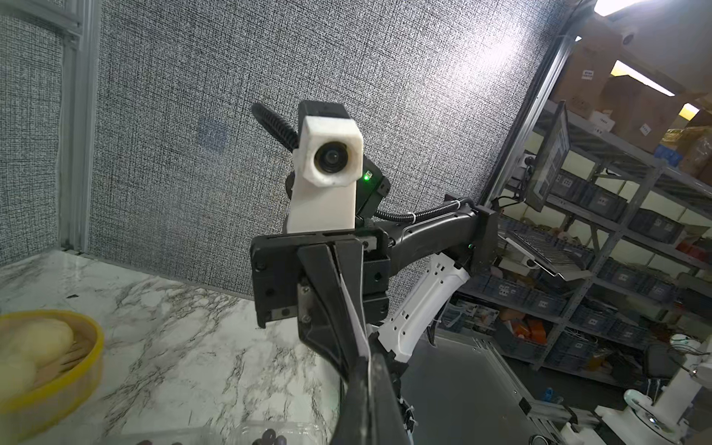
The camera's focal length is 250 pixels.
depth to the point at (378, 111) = 62.0 cm
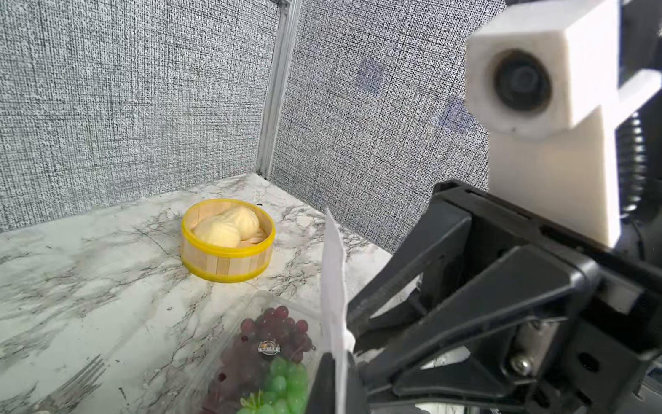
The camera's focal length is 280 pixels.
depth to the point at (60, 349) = 31.9 cm
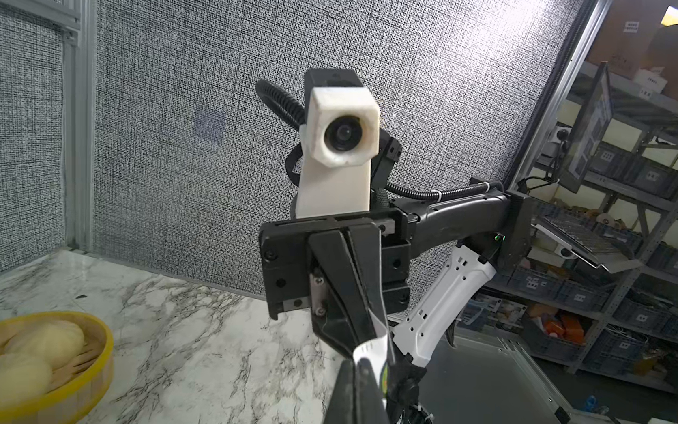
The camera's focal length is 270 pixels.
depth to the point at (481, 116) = 63.3 cm
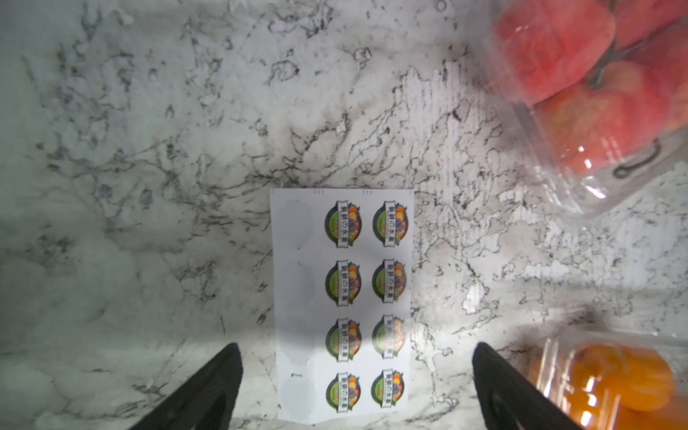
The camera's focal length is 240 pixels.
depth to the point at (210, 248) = 11.9 cm
